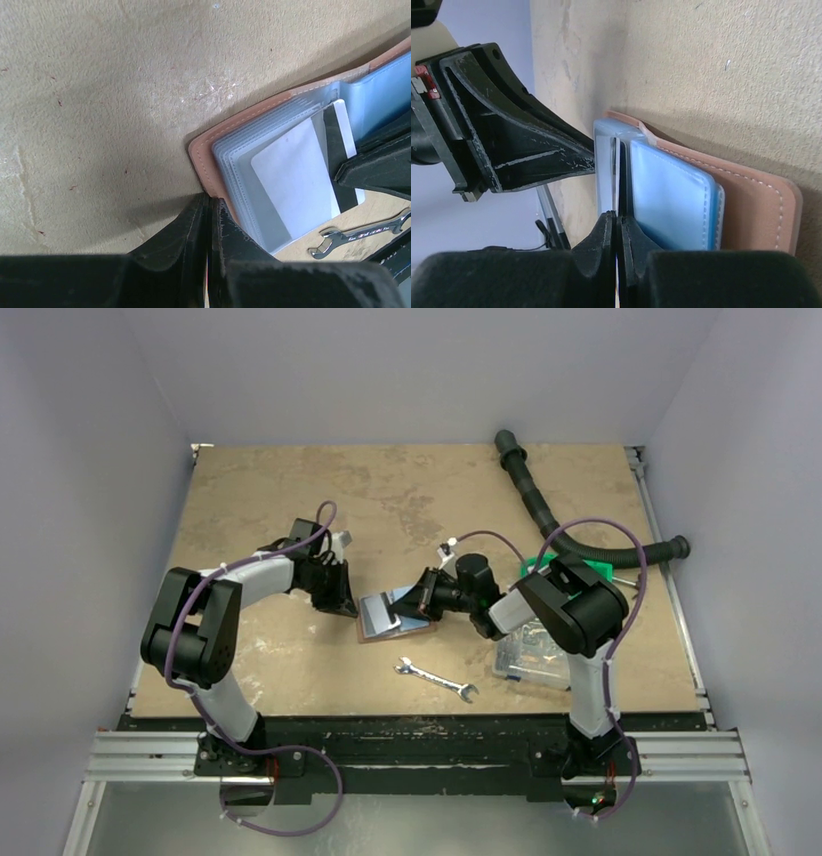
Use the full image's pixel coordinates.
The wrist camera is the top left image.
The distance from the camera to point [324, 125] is 0.14 metres.
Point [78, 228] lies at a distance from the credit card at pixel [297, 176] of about 0.11 metres.
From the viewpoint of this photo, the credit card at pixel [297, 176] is 0.15 metres away.
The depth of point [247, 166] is 0.13 metres.
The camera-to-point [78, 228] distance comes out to 0.13 metres.
